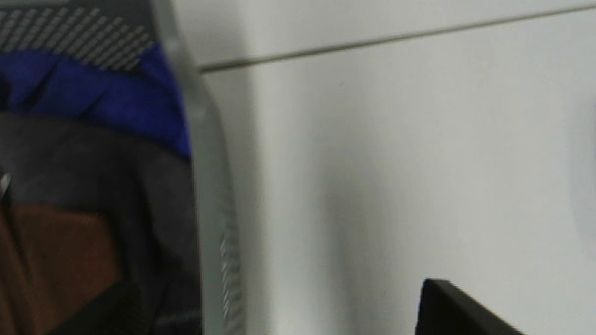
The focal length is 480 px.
(1) Right or left: which way to slide the gripper toward the cloth at (34, 82)?
Solution: Left.
(2) According to the camera on the gripper, do we move up or down to point at the cloth at (34, 82)?
Solution: Up.
(3) How far must the jaws travel forward to reach the level of the cloth at (34, 82)?
Solution: 27.2 centimetres.
